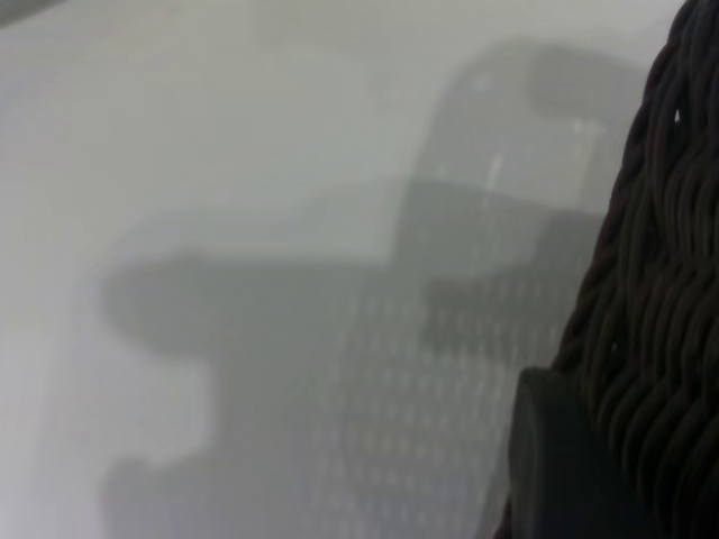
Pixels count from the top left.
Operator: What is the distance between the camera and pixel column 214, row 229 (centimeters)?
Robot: Somewhere near 23.7 cm.
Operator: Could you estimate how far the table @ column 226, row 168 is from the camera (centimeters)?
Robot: The depth is 23.9 cm.
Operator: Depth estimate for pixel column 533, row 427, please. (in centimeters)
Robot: I'd estimate 10.9 cm.
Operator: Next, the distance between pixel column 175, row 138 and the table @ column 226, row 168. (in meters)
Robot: That's roughly 0.020 m.
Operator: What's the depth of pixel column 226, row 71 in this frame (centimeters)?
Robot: Approximately 24.2 cm.
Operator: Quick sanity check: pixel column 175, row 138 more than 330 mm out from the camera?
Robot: No
